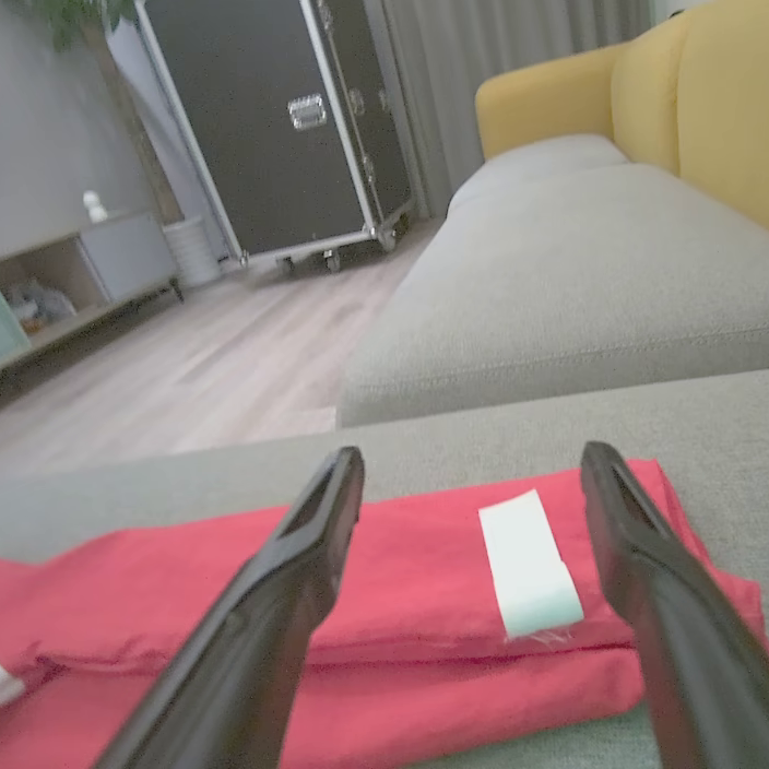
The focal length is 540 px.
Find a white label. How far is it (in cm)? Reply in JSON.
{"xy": [525, 566], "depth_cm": 19.0}
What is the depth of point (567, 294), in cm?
58.2
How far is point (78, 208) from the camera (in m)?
2.678
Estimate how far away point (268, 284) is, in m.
2.767
